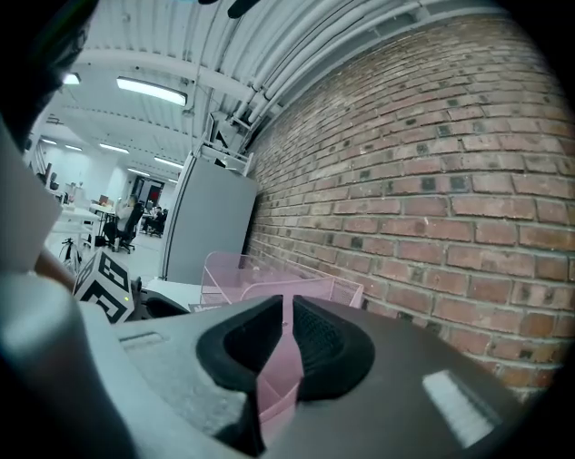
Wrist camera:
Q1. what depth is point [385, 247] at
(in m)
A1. Depth: 0.329 meters.

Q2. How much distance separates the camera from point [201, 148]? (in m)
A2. It's 1.215 meters away.

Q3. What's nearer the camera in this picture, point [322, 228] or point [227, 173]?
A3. Point [322, 228], by the look of it.

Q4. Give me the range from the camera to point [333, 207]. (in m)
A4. Around 0.503 meters.

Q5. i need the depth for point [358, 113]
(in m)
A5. 0.472 meters from the camera.

